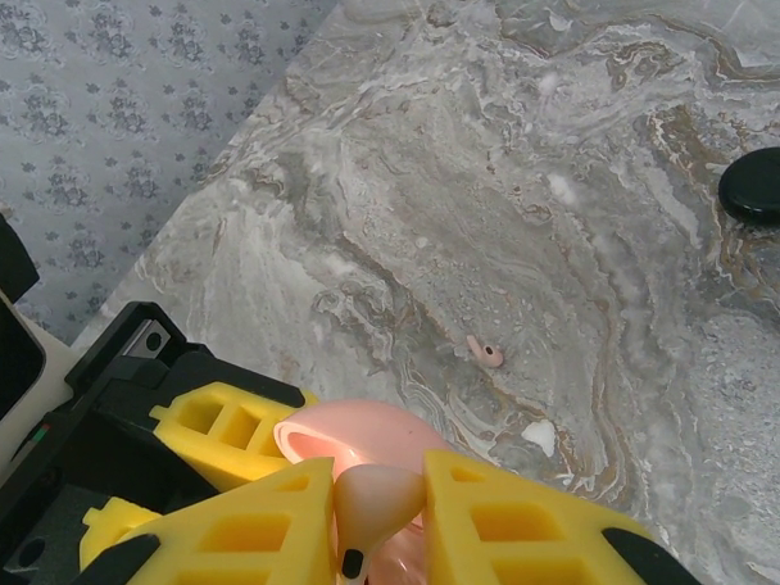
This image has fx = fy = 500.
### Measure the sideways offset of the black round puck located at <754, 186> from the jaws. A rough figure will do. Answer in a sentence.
The lateral move that lines the hand up with the black round puck located at <754, 186> is 0.22 m right.

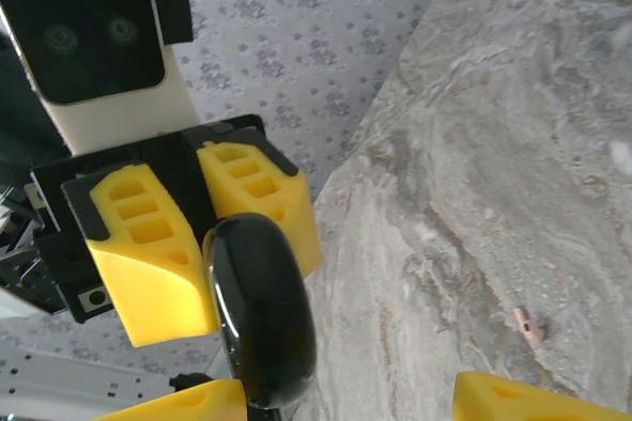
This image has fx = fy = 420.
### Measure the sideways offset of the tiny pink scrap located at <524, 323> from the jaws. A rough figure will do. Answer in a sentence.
The lateral move that lines the hand up with the tiny pink scrap located at <524, 323> is 0.13 m right.

